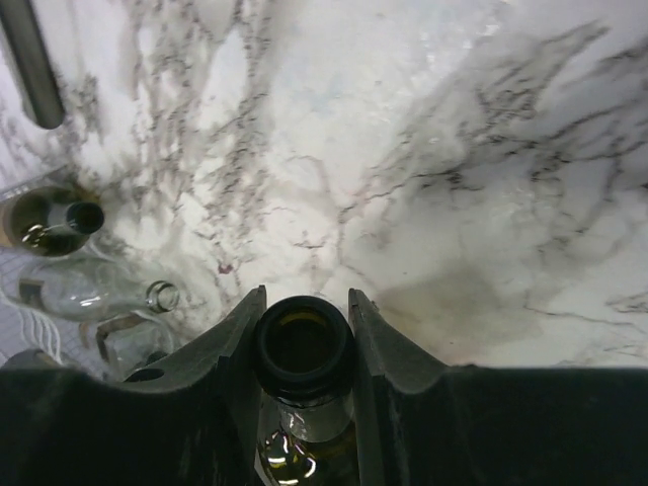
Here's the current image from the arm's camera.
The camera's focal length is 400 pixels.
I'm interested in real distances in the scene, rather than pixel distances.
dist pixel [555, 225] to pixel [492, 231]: 24 mm.
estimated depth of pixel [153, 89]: 252 mm.
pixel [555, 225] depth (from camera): 147 mm.
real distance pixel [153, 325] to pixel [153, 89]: 350 mm.
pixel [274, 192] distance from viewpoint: 237 mm.
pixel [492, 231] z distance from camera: 164 mm.
